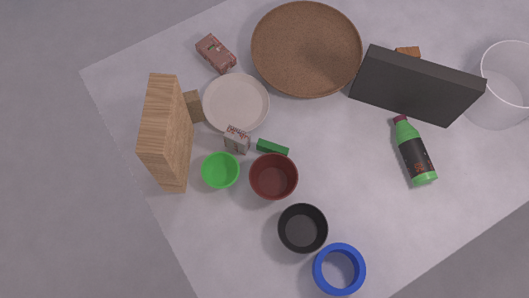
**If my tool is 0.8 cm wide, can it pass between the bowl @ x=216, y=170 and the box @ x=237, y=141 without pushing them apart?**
yes

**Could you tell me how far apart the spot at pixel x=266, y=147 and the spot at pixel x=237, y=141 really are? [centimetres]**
about 7.1 cm

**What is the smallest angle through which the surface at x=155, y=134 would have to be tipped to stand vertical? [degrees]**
about 90 deg

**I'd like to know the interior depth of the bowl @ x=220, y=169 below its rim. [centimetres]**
about 2.5 cm

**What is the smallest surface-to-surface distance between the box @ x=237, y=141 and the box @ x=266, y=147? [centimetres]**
about 1.6 cm

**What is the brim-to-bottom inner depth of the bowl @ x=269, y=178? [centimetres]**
about 4.1 cm

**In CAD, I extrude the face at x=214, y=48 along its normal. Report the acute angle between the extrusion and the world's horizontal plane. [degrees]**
about 90 deg

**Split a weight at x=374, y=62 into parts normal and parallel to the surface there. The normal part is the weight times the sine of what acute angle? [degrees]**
about 1 deg

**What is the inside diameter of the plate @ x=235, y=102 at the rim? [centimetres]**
about 15.4 cm

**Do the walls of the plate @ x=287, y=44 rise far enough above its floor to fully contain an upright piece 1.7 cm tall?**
yes

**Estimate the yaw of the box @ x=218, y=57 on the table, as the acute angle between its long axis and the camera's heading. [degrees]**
about 46 deg

